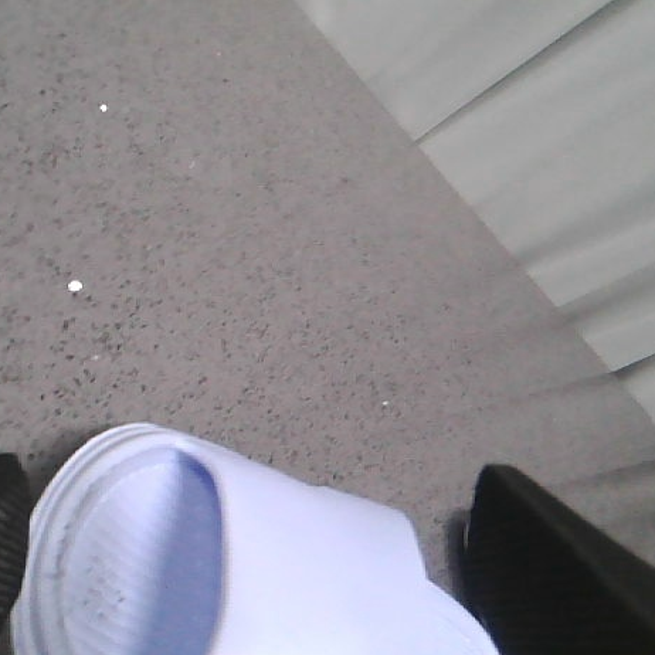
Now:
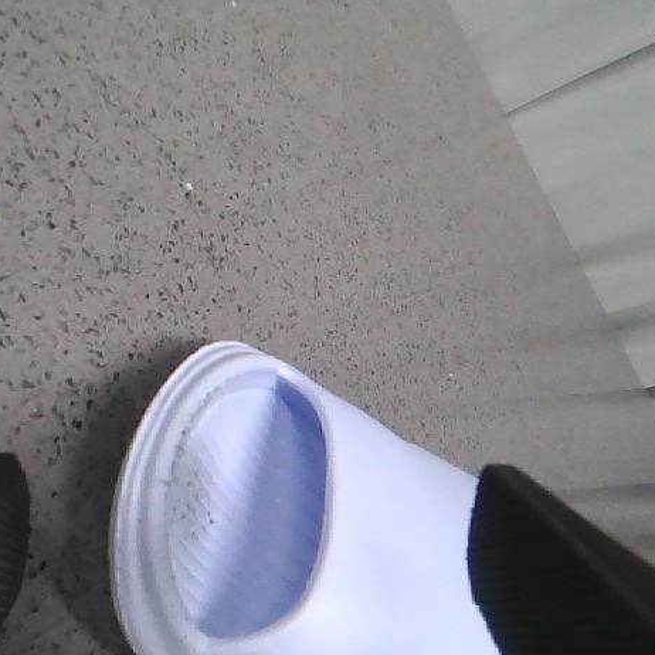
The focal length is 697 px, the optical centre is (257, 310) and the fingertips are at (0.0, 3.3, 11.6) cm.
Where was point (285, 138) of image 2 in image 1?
[174, 218]
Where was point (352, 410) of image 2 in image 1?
[253, 467]
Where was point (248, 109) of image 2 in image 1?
[131, 201]
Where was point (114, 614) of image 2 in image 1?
out of view
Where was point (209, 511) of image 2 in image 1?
[118, 590]
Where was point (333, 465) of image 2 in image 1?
[228, 527]
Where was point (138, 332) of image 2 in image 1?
[36, 433]
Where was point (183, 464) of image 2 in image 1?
[74, 554]
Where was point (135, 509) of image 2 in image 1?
[27, 606]
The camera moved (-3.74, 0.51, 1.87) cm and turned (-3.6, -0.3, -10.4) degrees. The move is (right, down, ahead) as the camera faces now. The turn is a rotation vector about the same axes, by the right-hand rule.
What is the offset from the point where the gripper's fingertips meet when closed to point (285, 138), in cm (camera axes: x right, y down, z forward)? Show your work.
Match in image 1: (174, 218)
Lens distortion: small
With the camera's turn undone = (174, 218) rotated by (3.6, 0.3, 10.4) degrees = (199, 160)
Parallax in x = 199 - 285 = -86 px
Pixels from centre = 199 - 257 = -58 px
Depth = (focal length · move right - pixels from centre · move ahead) / parallax = (697 · (-3.74) - (-58) · 1.87) / (-86) = (-2606.78 - (-108.46)) / (-86) = -2498.32 / (-86) = 29.1 cm
Right of the camera = (x - centre x) · depth / focal length = (285 - 257) · 29.1 / 697 = 1.2 cm
Down from the camera = (y - centre y) · depth / focal length = (138 - 310) · 29.1 / 697 = -7.2 cm
Offset = (right, down, depth) - fingertips = (1.2, -7.2, 29.1) - (0.0, 3.3, 11.6) = (1.2, -10.5, 17.5) cm
Between the fingers? no
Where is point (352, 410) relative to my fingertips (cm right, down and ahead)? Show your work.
Match in image 1: (253, 467)
Lens distortion: small
With the camera's turn undone = (253, 467) rotated by (3.6, 0.3, 10.4) degrees = (233, 419)
Parallax in x = 233 - 352 = -119 px
Pixels from centre = 233 - 257 = -24 px
Depth = (focal length · move right - pixels from centre · move ahead) / parallax = (697 · (-3.74) - (-24) · 1.87) / (-119) = (-2606.78 - (-44.88)) / (-119) = -2561.9 / (-119) = 21.5 cm
Right of the camera = (x - centre x) · depth / focal length = (352 - 257) · 21.5 / 697 = 2.9 cm
Down from the camera = (y - centre y) · depth / focal length = (410 - 310) · 21.5 / 697 = 3.1 cm
Offset = (right, down, depth) - fingertips = (2.9, 3.1, 21.5) - (0.0, 3.3, 11.6) = (2.9, -0.2, 9.9) cm
Between the fingers? no
